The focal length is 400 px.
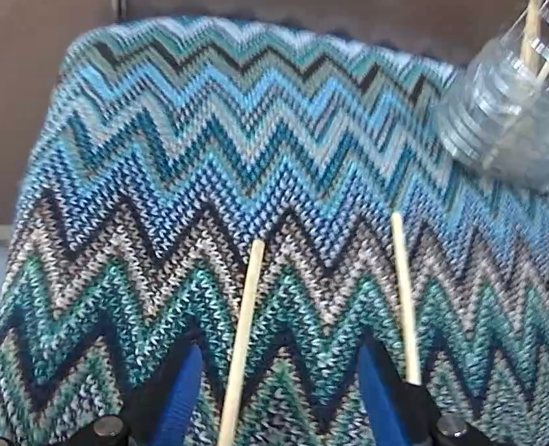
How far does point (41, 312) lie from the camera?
149 mm

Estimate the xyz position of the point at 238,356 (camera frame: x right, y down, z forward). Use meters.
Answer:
(-0.016, 0.057, 0.164)

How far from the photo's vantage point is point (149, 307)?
6.68 inches

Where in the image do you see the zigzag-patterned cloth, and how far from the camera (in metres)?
(286, 171), 0.227 metres

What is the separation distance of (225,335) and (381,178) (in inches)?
5.39

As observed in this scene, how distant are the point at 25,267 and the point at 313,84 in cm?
22.2

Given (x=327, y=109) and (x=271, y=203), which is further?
(x=327, y=109)

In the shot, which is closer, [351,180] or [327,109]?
[351,180]

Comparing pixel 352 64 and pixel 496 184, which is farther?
pixel 352 64

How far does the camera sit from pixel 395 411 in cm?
8.2

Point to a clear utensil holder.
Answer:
[527,124]

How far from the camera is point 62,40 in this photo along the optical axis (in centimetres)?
30.7

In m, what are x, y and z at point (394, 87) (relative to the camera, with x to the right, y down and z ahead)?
(0.096, -0.110, 0.300)

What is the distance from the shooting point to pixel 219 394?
15.7 centimetres

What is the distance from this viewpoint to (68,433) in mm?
133

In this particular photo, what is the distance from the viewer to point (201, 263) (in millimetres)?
186

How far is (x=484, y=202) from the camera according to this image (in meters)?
0.254

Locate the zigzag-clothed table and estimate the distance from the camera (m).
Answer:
(351, 145), 0.251 m

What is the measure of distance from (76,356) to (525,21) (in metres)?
0.305

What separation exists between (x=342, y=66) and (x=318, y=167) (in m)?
0.115
